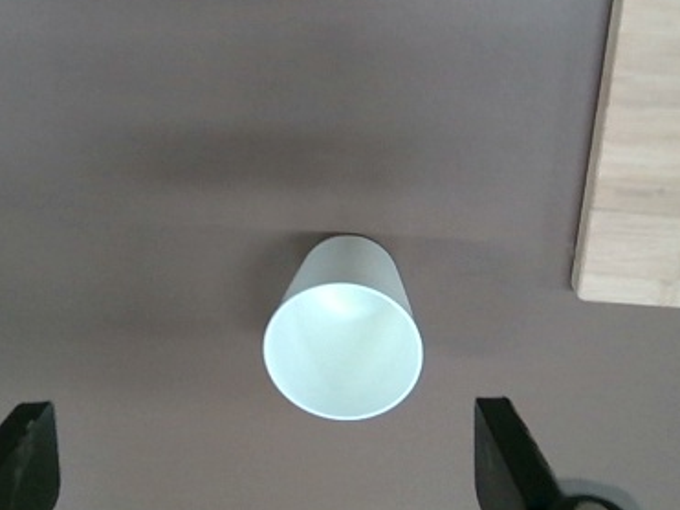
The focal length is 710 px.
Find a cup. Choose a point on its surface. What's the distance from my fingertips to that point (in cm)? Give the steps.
Where the fingertips would meet: at (265, 410), depth ≈ 16.4 cm
Cup: at (358, 305), depth ≈ 41.7 cm
Forward = object depth - fingertip depth = 41.7 - 16.4 = 25.3 cm
Right of the fingertips ≈ 3.8 cm
Down from the fingertips ≈ 3.1 cm
Total distance = sqrt(forward^2 + right^2 + down^2) = sqrt(25.3^2 + 3.8^2 + 3.1^2) = 25.8 cm
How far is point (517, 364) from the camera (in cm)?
42.8
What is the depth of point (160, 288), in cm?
43.4
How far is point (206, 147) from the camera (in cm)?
40.6
